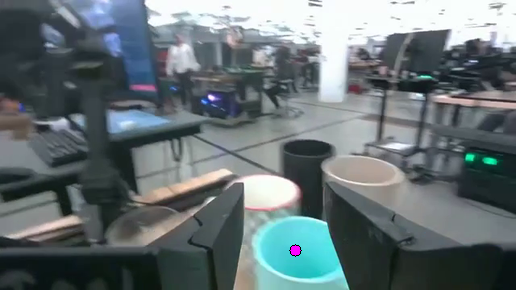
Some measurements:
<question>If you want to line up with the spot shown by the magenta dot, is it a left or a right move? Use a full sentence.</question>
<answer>In the photo, the spot shown by the magenta dot is found to the right of the gripper.</answer>
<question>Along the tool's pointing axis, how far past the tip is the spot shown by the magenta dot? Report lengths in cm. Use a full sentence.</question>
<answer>The forward offset of the spot shown by the magenta dot from the gripper's fingertips along the gripper's pointing direction is 11.8 cm.</answer>
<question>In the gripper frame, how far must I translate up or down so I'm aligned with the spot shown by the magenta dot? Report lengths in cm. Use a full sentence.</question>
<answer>In the eye-in-hand camera, the up/down gap between the gripper's aim and the spot shown by the magenta dot is 13.8 cm down.</answer>
